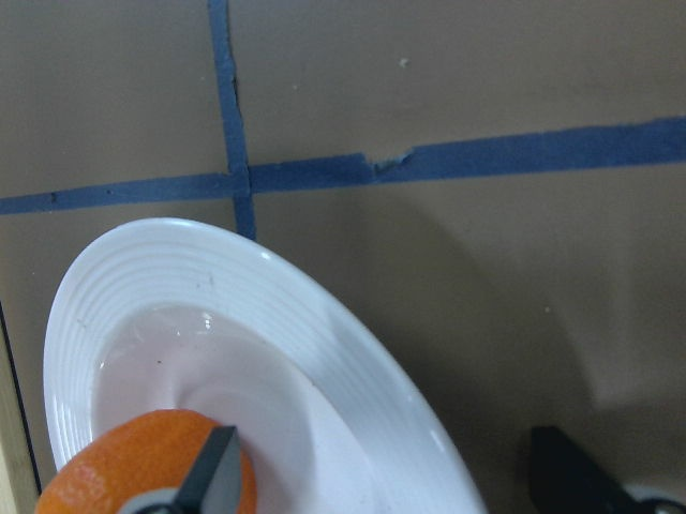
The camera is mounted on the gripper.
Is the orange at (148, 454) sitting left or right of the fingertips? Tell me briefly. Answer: Left.
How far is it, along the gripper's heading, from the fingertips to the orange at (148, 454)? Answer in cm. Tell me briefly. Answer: Close to 1.3 cm.
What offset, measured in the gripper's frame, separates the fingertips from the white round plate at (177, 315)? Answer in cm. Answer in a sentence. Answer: 7.2 cm to the left, 3.4 cm up and 2.3 cm forward to get there.
